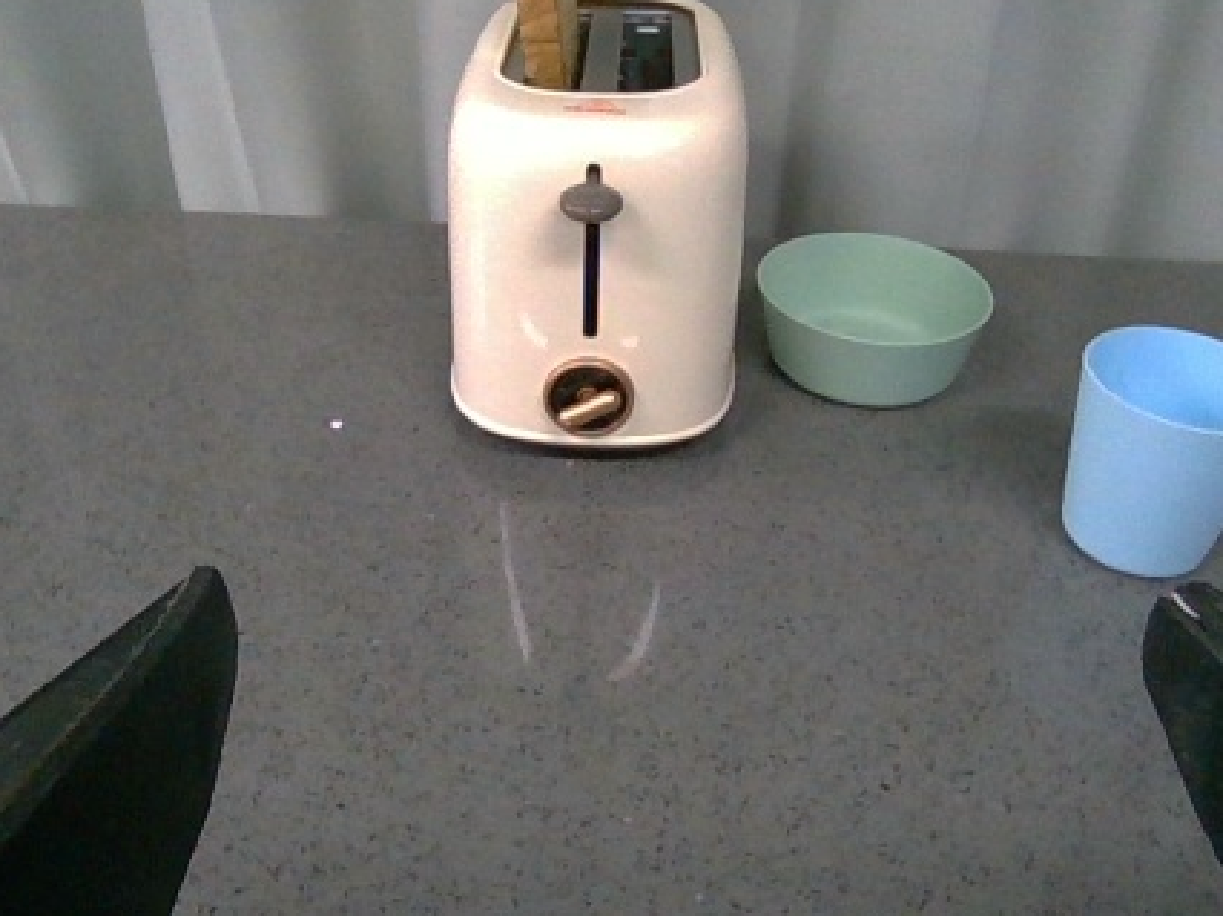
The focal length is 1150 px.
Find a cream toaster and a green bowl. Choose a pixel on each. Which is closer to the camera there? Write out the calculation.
Cream toaster: pixel (595, 231), depth ≈ 45.6 cm
Green bowl: pixel (874, 317), depth ≈ 64.7 cm
Compare the depths: 45.6 < 64.7
Closer: cream toaster
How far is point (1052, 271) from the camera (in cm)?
72.1
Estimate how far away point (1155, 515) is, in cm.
44.9
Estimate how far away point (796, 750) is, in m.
0.391
